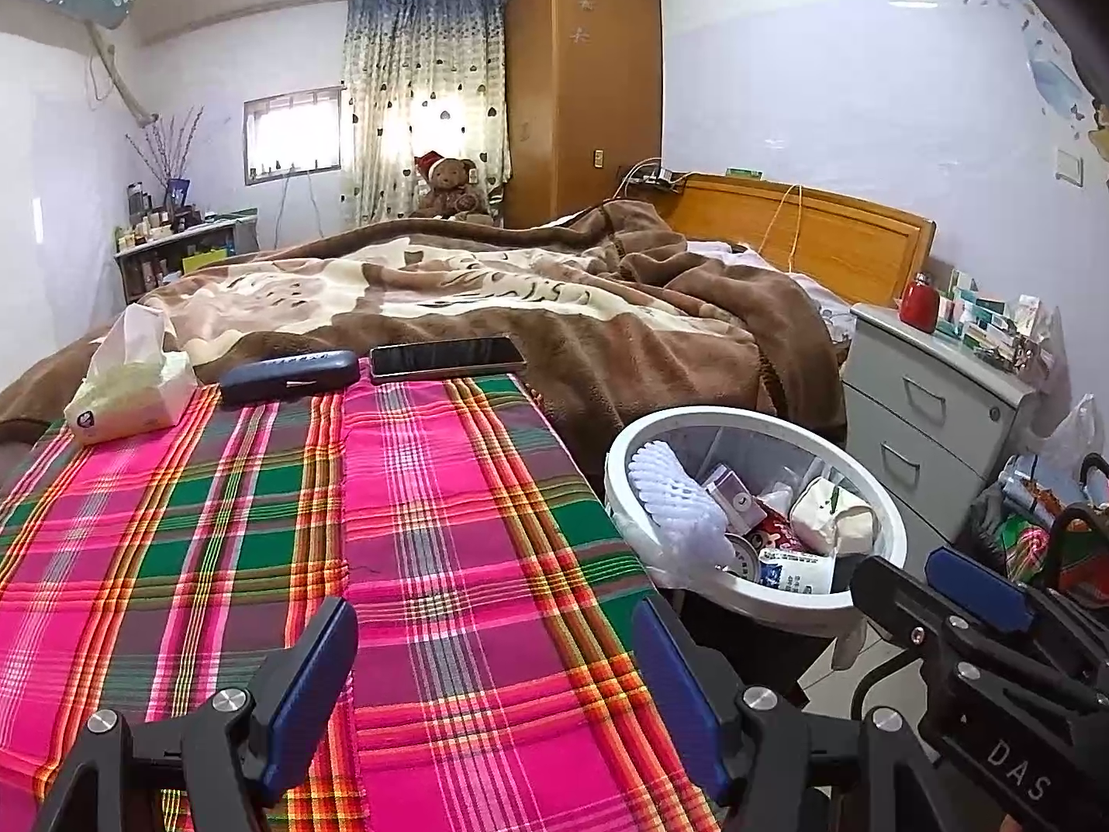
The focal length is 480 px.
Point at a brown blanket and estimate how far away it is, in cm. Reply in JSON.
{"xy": [627, 326], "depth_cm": 74.7}
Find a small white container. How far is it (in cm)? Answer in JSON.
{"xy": [691, 428], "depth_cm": 40.4}
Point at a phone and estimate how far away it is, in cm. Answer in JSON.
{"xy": [493, 354], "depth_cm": 49.4}
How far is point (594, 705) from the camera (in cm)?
18.4
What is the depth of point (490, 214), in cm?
242.7
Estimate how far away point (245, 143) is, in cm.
190.2
